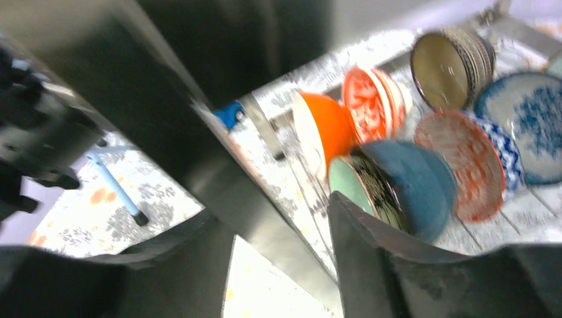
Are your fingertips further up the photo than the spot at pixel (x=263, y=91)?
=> no
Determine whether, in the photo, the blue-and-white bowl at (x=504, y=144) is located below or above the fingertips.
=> above
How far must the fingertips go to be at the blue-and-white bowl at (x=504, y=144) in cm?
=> 21.3 cm
